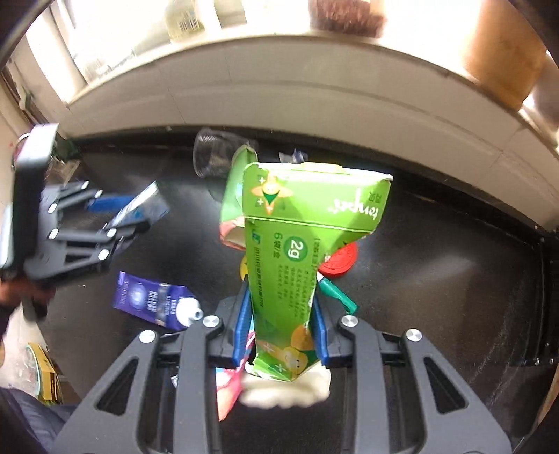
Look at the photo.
the pale wall ledge located at (280, 87) range from camera - 20 cm
estimated depth of the purple box - 21 cm
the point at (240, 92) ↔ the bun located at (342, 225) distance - not in this picture
